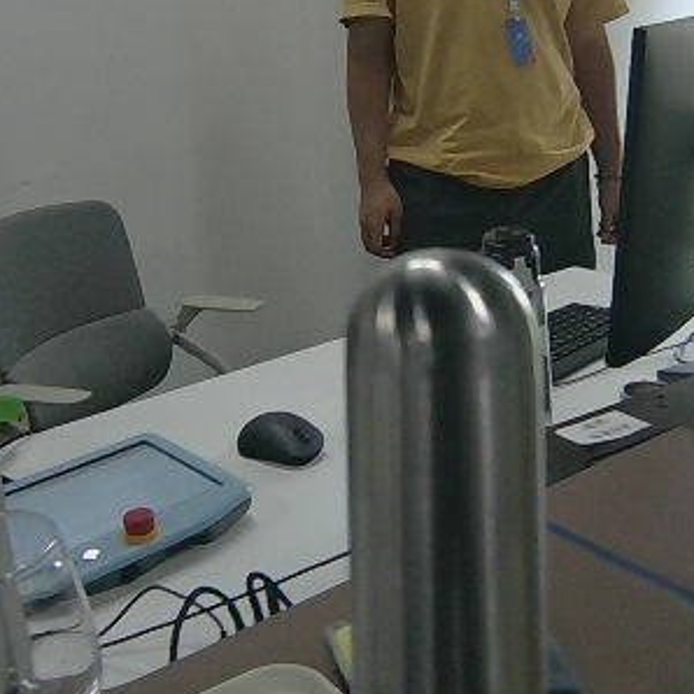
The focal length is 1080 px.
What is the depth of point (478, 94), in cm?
185.8
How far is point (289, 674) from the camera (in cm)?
63.2
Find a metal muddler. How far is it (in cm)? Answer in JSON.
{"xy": [445, 397], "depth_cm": 10.4}
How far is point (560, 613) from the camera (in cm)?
68.6
